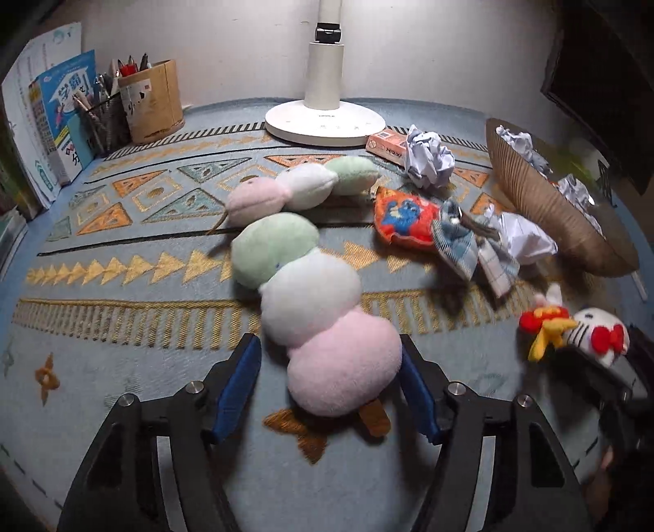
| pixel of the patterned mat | (123, 311) |
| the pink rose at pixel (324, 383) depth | pink rose not found |
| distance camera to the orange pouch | 0.16 m |
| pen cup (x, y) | (153, 102) |
